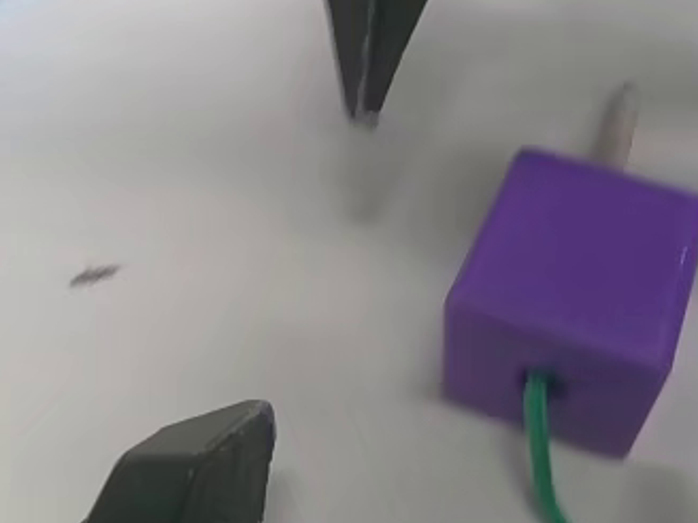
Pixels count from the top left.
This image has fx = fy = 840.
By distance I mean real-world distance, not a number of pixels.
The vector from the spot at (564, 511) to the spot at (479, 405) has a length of 0.019 m.
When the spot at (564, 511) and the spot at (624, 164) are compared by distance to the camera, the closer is the spot at (564, 511).
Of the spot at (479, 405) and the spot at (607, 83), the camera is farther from the spot at (607, 83).
